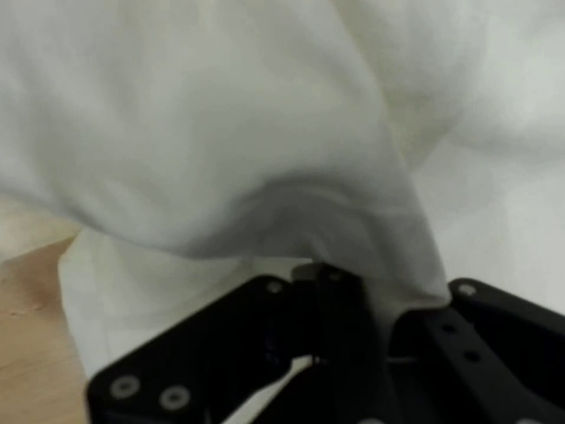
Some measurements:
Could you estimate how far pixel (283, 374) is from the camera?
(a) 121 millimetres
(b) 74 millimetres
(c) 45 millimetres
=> a
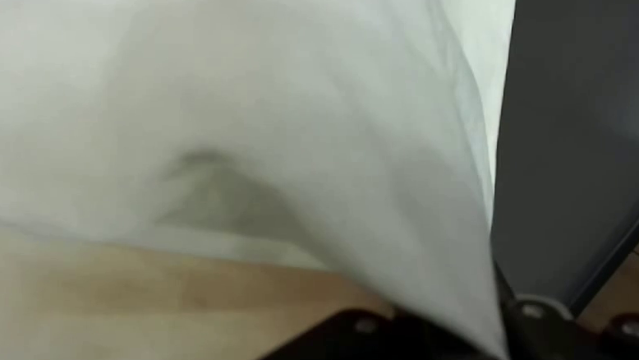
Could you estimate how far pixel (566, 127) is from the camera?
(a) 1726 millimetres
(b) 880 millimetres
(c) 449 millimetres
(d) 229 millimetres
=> a
